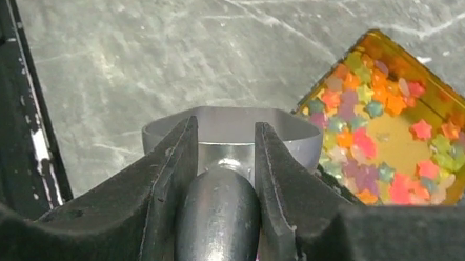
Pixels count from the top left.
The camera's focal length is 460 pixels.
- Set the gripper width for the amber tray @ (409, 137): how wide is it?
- I'd estimate 0.180m.
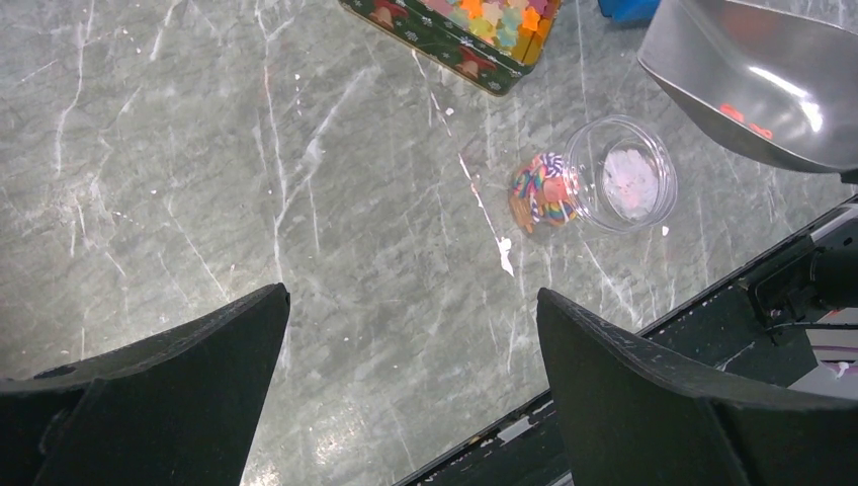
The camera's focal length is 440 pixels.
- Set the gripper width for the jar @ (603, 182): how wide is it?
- I'd estimate 0.100m.
